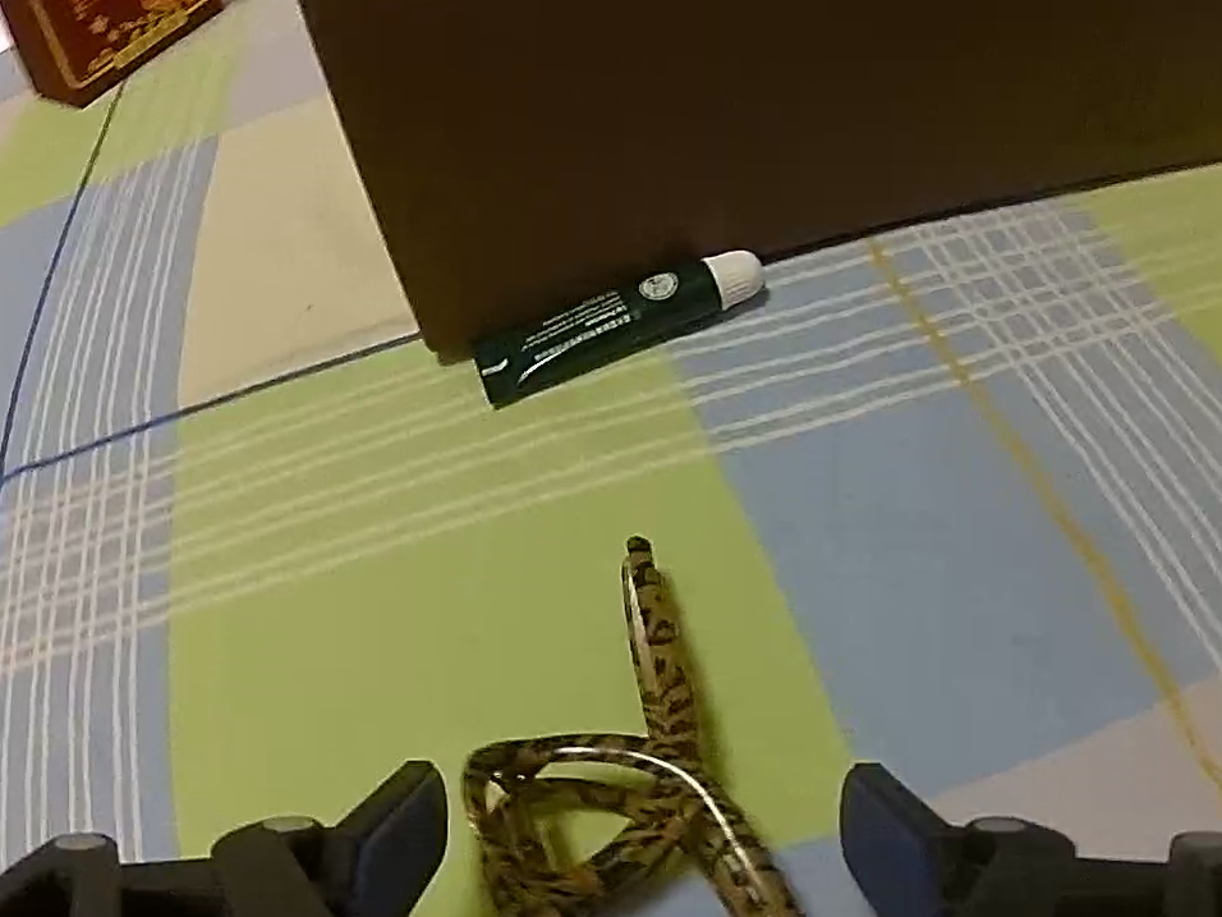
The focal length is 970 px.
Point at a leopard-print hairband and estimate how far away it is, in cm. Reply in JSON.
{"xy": [652, 773], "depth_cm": 18.0}
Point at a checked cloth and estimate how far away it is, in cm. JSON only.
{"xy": [256, 555], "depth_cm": 23.7}
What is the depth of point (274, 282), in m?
0.292
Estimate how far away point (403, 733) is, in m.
0.208
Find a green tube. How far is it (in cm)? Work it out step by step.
Pixel: (620, 328)
Opposite edges: (480, 378), (762, 267)
Apparent size = √((762 − 480)² + (378 − 267)²) = 303 px
True size ≈ 8.2 cm
Distance from the camera = focal length × true size / apparent size = 970 × 8.2 / 303 = 26.3 cm
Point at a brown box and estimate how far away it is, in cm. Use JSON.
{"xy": [831, 82], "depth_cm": 21.7}
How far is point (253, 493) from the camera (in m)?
0.247
